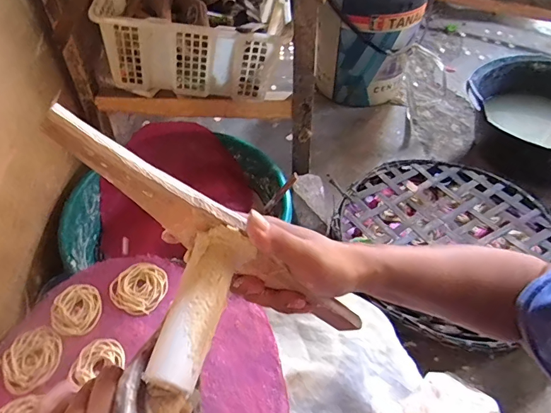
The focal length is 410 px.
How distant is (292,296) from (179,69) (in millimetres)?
591

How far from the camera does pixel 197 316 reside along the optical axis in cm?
26.4

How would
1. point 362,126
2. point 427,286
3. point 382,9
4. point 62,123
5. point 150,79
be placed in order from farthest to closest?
point 362,126, point 382,9, point 150,79, point 427,286, point 62,123

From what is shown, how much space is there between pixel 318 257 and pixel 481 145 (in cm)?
102.6

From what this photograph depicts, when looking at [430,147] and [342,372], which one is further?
[430,147]

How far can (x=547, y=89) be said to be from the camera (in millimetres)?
1193

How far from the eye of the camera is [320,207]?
2.962 ft

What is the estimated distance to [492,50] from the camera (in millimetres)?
1566

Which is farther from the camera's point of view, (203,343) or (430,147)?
(430,147)

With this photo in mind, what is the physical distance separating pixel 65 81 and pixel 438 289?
79.1cm

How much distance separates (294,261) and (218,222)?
5.9 cm

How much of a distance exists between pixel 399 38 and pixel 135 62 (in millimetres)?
728

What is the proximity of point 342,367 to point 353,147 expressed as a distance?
0.690m

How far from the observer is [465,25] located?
5.502 feet

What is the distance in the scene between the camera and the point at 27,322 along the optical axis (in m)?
0.548

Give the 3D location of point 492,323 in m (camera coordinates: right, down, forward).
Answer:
(0.202, 0.108, 0.413)

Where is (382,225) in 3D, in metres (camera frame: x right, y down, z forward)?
(0.232, 0.038, 0.926)

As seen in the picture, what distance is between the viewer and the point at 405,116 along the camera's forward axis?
122.8 centimetres

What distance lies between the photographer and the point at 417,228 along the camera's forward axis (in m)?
0.903

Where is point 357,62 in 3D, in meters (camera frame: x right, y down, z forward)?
(0.234, -0.416, 1.175)

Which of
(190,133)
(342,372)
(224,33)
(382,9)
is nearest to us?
(342,372)

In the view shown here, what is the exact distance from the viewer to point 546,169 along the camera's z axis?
112.3 cm
